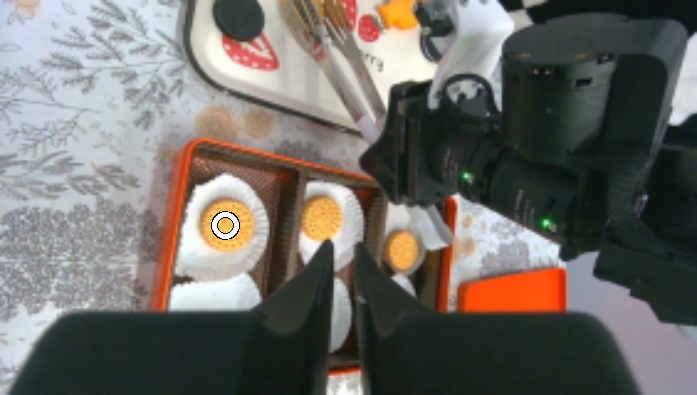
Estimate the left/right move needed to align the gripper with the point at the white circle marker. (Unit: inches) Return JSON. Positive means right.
{"right_in": -4}
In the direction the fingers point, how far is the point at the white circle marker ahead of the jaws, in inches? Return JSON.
{"answer_in": 4}
